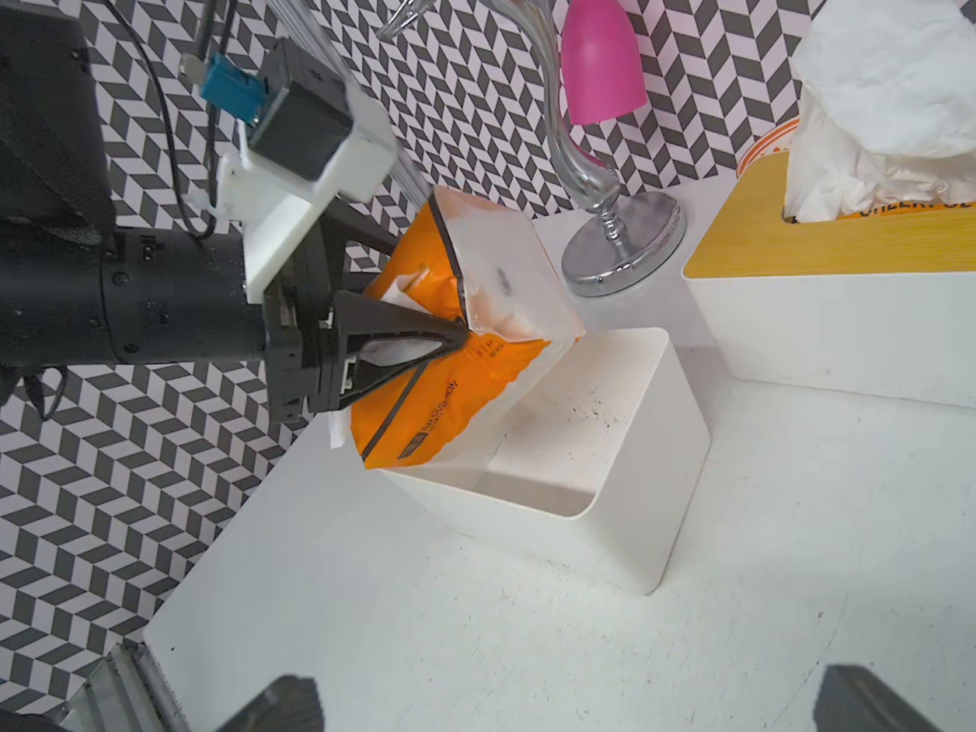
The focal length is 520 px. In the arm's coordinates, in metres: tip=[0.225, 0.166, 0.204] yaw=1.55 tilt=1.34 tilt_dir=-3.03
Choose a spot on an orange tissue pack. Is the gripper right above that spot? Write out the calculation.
Orange tissue pack: pixel (445, 402)
Spot straight below the gripper: below the picture
Offset right in the picture ≈ -0.100 m
Offset up in the picture ≈ 0.189 m
Picture right, in the arm's axes = (cos(yaw), sin(yaw)) = (cos(1.55), sin(1.55)) = (0.021, 1.000)
Picture up, in the arm's axes = (-sin(yaw), cos(yaw)) = (-1.000, 0.021)
Move = offset right × picture right + offset up × picture up = -0.100 × (0.021, 1.000) + 0.189 × (-1.000, 0.021) = (-0.191, -0.096) m
Target = tip + move = (0.225, 0.166) + (-0.191, -0.096) = (0.034, 0.070) m
Distance to move = √((-0.191)² + (-0.096)²) = 0.214 m
Lined up (within 0.02 m)? 0.214 ≥ 0.02, so no
